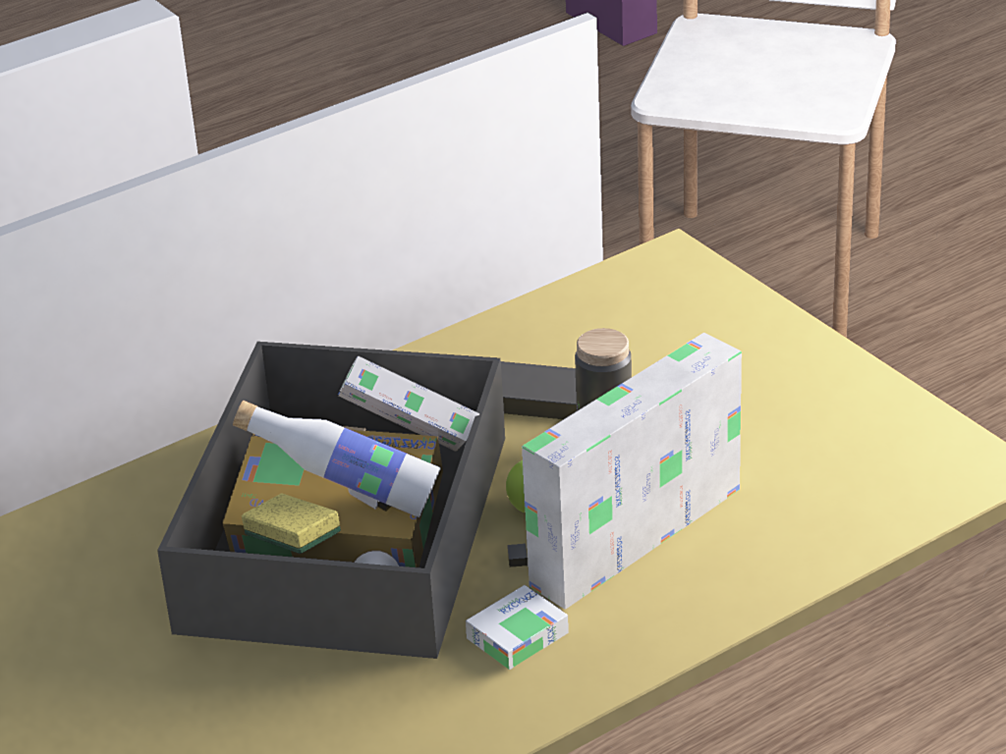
Between the box seen at (517, 626) and point (413, 327), the one more in the foreground is the box seen at (517, 626).
Measured from the camera, point (765, 134) sits behind the sponge seen at (291, 522) by 1.7 m.
Seen from the camera, point (201, 613) lies at a depth of 2.6 m.
The distance from the camera to point (424, 242) is 3.2 m.
In camera coordinates, point (651, 402) has a depth of 2.6 m.
The picture puts point (505, 389) at a depth of 2.9 m.
The segment joining the box seen at (517, 626) and point (424, 242) has a length of 0.8 m.
The z-distance from the camera to point (328, 333) is 3.2 m.
